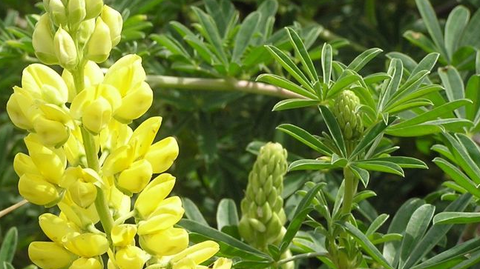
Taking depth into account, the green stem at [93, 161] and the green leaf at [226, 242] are 12 centimeters apart.
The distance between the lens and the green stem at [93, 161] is 62 centimeters.
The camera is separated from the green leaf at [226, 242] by 71 centimeters.
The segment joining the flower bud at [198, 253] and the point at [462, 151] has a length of 15 centimeters.
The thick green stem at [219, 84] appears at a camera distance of 81 centimeters.
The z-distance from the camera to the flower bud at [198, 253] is 63 centimeters.
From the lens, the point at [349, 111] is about 66 centimeters away.
